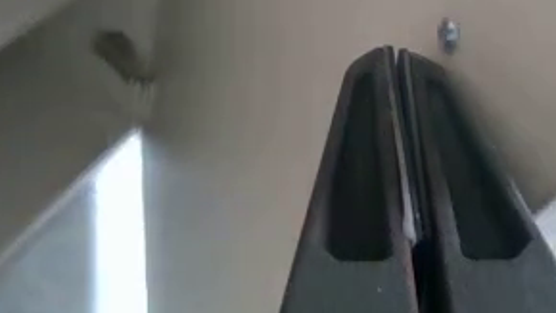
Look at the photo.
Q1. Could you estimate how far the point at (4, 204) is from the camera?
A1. about 61.1 centimetres

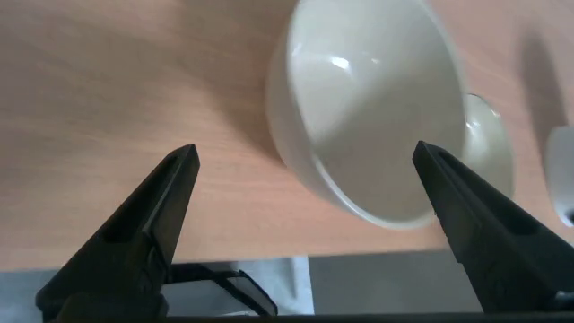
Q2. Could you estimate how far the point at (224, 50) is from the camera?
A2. about 17.5 centimetres

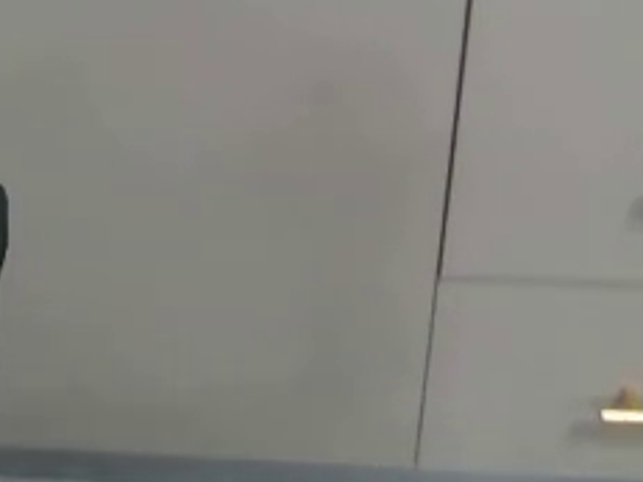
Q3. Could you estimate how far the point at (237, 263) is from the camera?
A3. about 59.9 centimetres

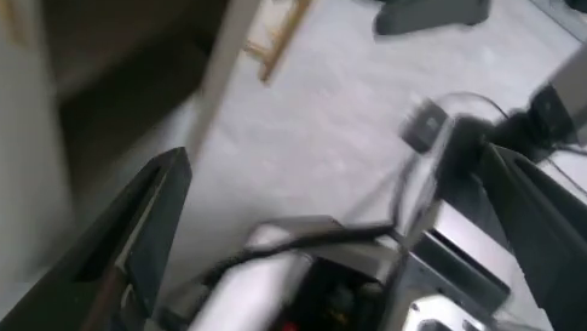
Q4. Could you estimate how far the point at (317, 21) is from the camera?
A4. about 126.7 centimetres

